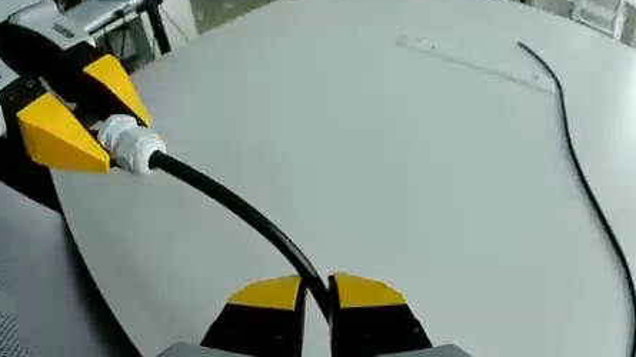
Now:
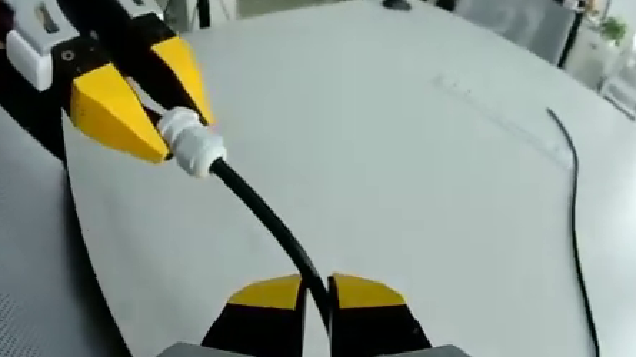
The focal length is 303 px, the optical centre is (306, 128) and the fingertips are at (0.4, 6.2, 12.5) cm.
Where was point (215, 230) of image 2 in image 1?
[205, 236]
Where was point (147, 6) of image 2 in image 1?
[78, 37]
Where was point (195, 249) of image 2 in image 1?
[190, 257]
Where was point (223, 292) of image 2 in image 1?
[226, 292]
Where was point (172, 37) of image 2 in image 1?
[102, 56]
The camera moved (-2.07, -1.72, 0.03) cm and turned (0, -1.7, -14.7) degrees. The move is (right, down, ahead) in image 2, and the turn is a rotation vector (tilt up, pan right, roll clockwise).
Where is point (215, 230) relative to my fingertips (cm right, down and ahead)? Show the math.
Match in image 1: (205, 236)
Lens distortion: too large to triangulate
Depth by eye ~ 25.8 cm
Right of the camera ~ -8.4 cm
Down from the camera ~ 9.3 cm
From the fingertips = (right, down, depth) - fingertips = (-8.4, 9.3, 25.8) - (0.4, 6.2, 12.5) = (-8.8, 3.1, 13.3) cm
Would the fingertips close on that exact spot? no
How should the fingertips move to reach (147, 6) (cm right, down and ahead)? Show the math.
Match in image 1: (78, 37)
Lens distortion: too large to triangulate
Depth by eye ~ 13.5 cm
Right of the camera ~ -8.4 cm
Down from the camera ~ -6.5 cm
From the fingertips = (right, down, depth) - fingertips = (-8.4, -6.5, 13.5) - (0.4, 6.2, 12.5) = (-8.8, -12.7, 1.0) cm
Would the fingertips close on that exact spot? no
